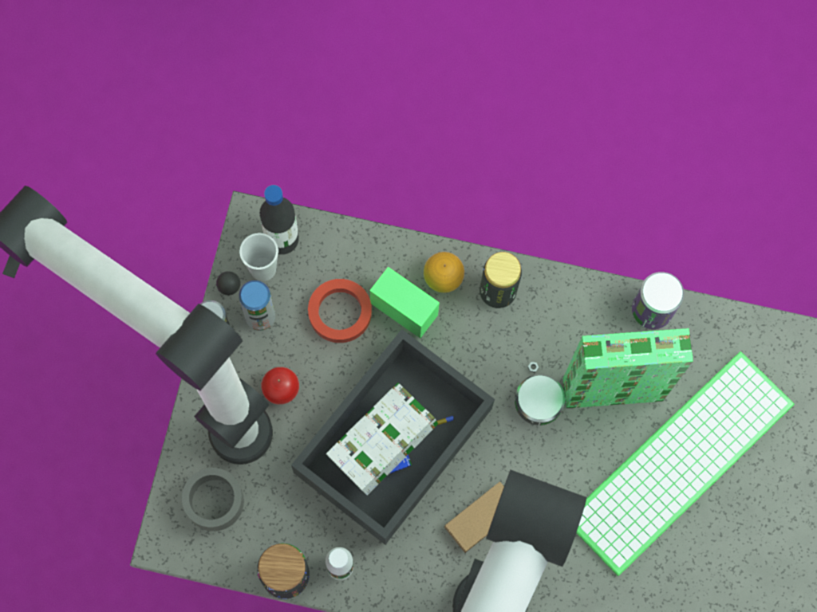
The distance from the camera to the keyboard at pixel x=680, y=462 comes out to 2.69 m.
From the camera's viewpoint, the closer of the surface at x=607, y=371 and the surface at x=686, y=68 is the surface at x=607, y=371.
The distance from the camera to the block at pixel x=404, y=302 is 2.70 m.
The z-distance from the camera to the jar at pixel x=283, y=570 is 2.54 m.
